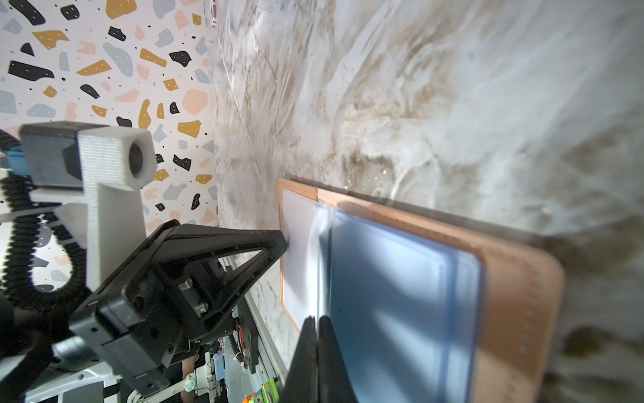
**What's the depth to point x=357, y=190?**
4.2 in

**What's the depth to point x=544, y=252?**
2.1 in

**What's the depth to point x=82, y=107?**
18.8 in

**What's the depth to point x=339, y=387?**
2.4 in

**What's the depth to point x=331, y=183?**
5.0 in

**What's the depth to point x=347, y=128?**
4.3 in

